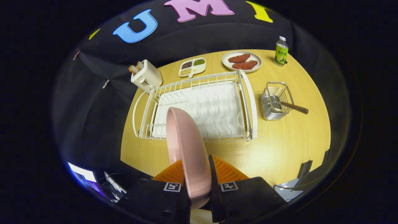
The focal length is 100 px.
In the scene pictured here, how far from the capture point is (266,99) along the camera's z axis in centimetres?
26.3

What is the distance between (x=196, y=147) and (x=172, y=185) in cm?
4.8

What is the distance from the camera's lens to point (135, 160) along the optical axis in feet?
1.311

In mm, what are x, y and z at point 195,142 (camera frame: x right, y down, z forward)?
(-6, 30, 99)

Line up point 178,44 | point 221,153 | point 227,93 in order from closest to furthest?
1. point 221,153
2. point 227,93
3. point 178,44

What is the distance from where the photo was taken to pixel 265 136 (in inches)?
10.60

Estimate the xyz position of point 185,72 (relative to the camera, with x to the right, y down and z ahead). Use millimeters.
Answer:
(-90, -279, 510)

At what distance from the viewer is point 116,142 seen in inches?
27.79

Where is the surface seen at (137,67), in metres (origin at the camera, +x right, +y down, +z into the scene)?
(-0.356, -0.304, 0.419)

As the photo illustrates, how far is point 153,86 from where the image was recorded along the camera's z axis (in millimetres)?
493

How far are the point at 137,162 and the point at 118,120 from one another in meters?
0.651

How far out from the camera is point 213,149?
31.1cm

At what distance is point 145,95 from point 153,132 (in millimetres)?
301

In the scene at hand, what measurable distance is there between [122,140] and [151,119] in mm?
309

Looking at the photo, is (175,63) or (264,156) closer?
(264,156)

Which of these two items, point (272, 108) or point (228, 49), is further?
point (228, 49)

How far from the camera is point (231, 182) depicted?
6.6cm

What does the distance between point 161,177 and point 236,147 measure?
25.9 centimetres

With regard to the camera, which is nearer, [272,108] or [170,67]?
[272,108]

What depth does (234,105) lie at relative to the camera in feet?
1.132

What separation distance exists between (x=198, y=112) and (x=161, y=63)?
2.025ft

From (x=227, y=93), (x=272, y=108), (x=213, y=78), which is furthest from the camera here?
(x=213, y=78)

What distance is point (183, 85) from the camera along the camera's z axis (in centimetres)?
47.4
